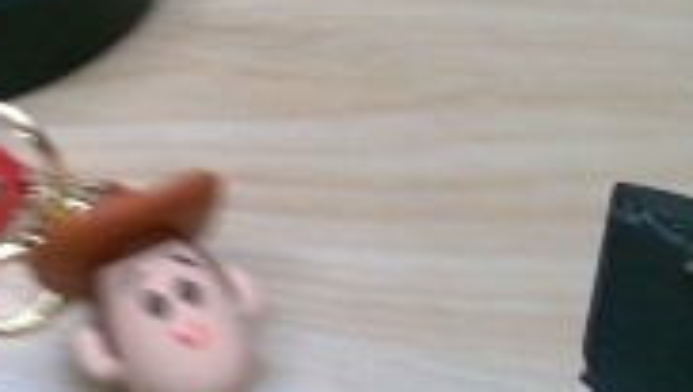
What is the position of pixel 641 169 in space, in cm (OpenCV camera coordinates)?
(6.9, -0.6, 21.4)

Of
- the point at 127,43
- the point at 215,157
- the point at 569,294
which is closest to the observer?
the point at 569,294

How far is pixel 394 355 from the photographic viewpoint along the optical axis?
0.17m

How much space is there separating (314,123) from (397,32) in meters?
0.05

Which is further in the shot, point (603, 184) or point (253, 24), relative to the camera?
point (253, 24)

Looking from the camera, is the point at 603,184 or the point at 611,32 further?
the point at 611,32

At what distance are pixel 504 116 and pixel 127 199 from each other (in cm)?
11.5

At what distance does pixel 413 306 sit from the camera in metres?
0.18

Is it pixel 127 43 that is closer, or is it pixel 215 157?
pixel 215 157

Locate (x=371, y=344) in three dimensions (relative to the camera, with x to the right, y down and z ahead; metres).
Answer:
(0.004, 0.030, 0.170)

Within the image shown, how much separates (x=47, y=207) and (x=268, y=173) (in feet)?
0.18

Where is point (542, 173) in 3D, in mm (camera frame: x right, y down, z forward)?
(46, -6, 211)

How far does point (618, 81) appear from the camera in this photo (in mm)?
240

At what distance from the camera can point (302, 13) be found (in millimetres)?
256

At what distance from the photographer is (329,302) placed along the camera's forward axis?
177 millimetres

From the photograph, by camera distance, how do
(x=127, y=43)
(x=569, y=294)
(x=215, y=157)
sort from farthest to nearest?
(x=127, y=43) → (x=215, y=157) → (x=569, y=294)

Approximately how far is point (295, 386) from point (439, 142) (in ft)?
0.27

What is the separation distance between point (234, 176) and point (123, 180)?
2.7cm

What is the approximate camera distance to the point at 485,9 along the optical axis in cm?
26.2

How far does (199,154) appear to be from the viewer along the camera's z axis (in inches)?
8.14

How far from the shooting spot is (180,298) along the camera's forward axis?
14.3 centimetres

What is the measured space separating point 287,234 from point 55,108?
77 mm

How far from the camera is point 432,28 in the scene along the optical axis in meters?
0.25
